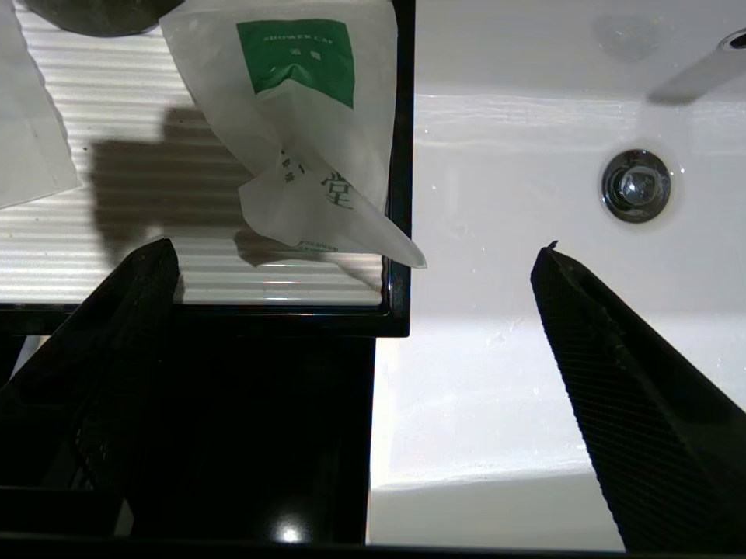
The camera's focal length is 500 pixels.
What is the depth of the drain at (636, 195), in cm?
39.6
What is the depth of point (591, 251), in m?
0.390
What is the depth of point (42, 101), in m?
0.139
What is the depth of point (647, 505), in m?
0.084
